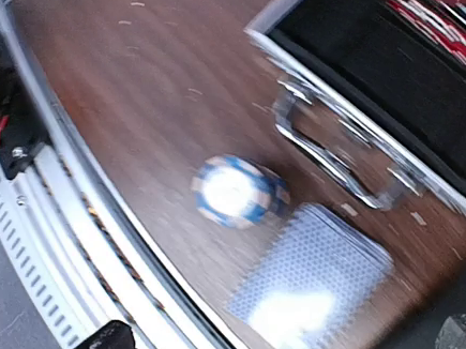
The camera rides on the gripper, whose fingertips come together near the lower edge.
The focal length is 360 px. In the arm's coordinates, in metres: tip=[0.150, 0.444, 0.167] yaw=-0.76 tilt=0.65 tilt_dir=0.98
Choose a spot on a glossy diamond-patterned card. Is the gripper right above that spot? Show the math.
Glossy diamond-patterned card: pixel (324, 268)
Where the gripper would land: (314, 285)
Error right in the picture ≈ 0.006 m
Error up in the picture ≈ 0.011 m
Picture right, in the arm's axes = (cos(yaw), sin(yaw)) = (cos(-0.76), sin(-0.76)) = (0.725, -0.689)
Picture up, in the arm's axes = (-sin(yaw), cos(yaw)) = (0.689, 0.725)
Move = error right × picture right + error up × picture up = 0.006 × (0.725, -0.689) + 0.011 × (0.689, 0.725) = (0.012, 0.004) m
Goal = tip + move = (0.150, 0.444) + (0.012, 0.004) = (0.162, 0.448) m
Length of the move = √(0.012² + 0.004²) = 0.013 m
Lined up (within 0.02 m)? 0.013 < 0.02, so yes
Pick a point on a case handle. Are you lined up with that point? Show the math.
Case handle: pixel (295, 94)
Where the gripper would land: (314, 285)
Error right in the picture ≈ -0.009 m
Error up in the picture ≈ 0.128 m
Picture right, in the arm's axes = (cos(yaw), sin(yaw)) = (cos(-0.76), sin(-0.76)) = (0.725, -0.689)
Picture up, in the arm's axes = (-sin(yaw), cos(yaw)) = (0.689, 0.725)
Move = error right × picture right + error up × picture up = -0.009 × (0.725, -0.689) + 0.128 × (0.689, 0.725) = (0.082, 0.099) m
Goal = tip + move = (0.150, 0.444) + (0.082, 0.099) = (0.232, 0.543) m
Length of the move = √(0.082² + 0.099²) = 0.129 m
Lined up (within 0.02 m)? 0.129 ≥ 0.02, so no
